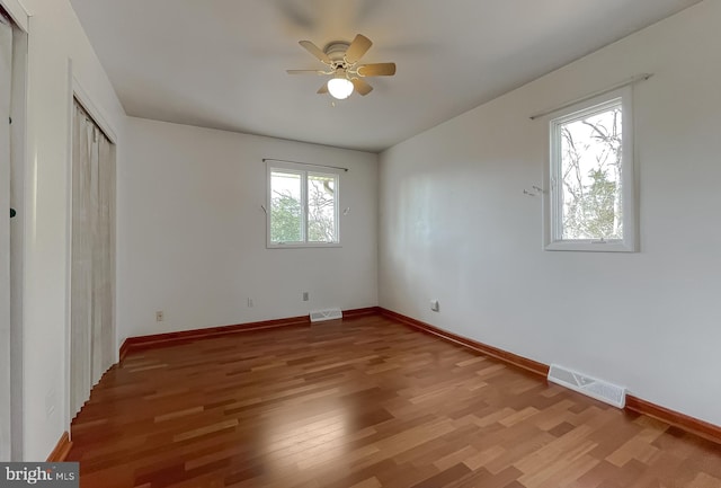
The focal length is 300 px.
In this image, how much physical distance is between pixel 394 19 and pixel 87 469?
10.3ft

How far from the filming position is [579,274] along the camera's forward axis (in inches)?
97.2

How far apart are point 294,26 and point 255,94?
1124 mm

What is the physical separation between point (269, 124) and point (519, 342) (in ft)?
12.3

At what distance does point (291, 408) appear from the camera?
2145mm

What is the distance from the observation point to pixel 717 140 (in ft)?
5.95

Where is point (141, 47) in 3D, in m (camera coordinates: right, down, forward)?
(-1.66, -1.48, 2.26)

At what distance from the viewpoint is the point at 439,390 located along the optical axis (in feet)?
7.91

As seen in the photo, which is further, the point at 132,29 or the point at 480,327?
the point at 480,327

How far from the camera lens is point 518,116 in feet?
9.57

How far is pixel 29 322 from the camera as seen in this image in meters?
1.39

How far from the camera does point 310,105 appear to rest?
3.23m

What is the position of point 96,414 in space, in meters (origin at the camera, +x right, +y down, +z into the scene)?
(-1.82, 1.17, 2.06)

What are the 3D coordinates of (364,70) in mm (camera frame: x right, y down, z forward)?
(29, -1296, 2234)

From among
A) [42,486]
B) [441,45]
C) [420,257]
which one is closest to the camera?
[42,486]

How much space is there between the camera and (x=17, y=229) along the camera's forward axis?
1329 millimetres

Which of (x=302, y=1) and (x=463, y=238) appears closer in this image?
(x=302, y=1)

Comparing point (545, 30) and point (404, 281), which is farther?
point (404, 281)

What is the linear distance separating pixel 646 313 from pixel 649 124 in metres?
1.32

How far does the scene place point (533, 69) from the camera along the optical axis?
2.58m

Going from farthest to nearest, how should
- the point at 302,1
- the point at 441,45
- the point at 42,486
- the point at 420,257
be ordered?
the point at 420,257 → the point at 441,45 → the point at 302,1 → the point at 42,486

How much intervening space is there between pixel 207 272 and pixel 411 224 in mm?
2859

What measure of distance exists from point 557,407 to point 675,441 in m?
0.59
